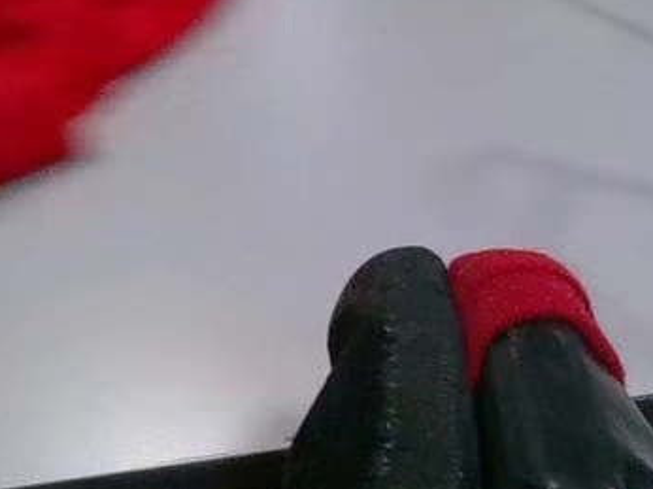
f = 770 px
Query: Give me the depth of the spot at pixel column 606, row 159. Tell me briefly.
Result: Depth: 24.8 cm.
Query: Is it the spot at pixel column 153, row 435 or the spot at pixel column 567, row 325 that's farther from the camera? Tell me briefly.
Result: The spot at pixel column 153, row 435, I'd say.
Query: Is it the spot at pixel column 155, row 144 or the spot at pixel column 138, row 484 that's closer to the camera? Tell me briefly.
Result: The spot at pixel column 138, row 484.
